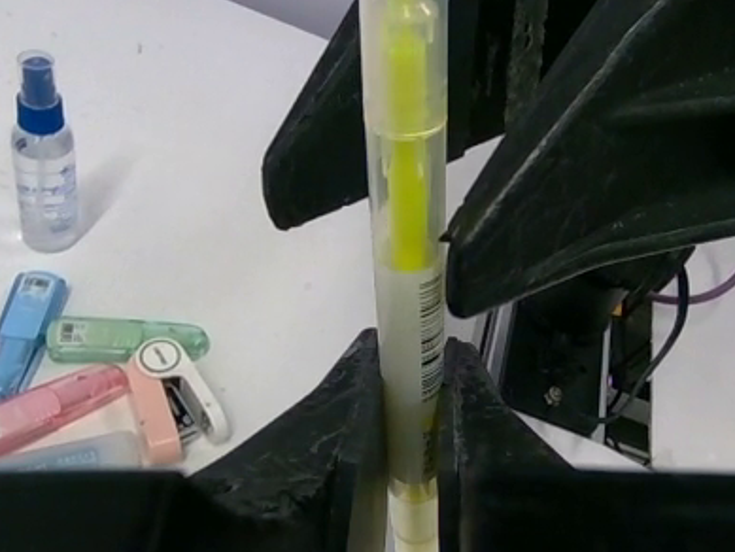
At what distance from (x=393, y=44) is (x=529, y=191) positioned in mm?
26

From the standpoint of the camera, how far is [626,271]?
448 mm

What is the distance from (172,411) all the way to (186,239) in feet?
0.465

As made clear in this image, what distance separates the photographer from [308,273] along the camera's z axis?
1.702 feet

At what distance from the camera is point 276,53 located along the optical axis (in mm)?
682

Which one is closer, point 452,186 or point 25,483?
point 25,483

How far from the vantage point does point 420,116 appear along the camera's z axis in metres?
0.094

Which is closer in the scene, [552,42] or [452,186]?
[552,42]

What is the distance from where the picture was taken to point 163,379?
41.2 cm

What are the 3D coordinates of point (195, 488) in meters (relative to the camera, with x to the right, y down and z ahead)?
(-0.008, 0.011, 0.038)

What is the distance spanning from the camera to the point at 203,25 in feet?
2.246

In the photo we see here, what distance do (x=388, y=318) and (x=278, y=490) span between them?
0.124ft

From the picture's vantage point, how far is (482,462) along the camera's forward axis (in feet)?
0.274

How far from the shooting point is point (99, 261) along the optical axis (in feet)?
1.585

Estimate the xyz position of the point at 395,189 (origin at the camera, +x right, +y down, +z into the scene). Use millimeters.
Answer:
(4, -11, 98)

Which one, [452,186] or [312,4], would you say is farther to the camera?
[312,4]

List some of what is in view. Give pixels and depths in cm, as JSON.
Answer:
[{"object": "blue-capped bottle", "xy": [42, 154], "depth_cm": 42.3}, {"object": "thin yellow pen", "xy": [403, 193], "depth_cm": 9.8}]

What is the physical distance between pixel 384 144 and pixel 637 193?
0.047 meters
